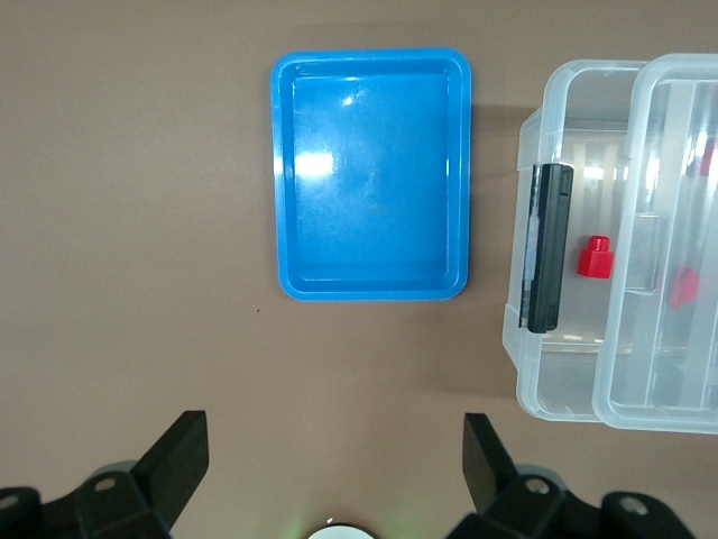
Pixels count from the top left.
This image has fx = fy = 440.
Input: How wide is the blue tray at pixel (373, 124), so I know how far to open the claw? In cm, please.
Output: 26 cm
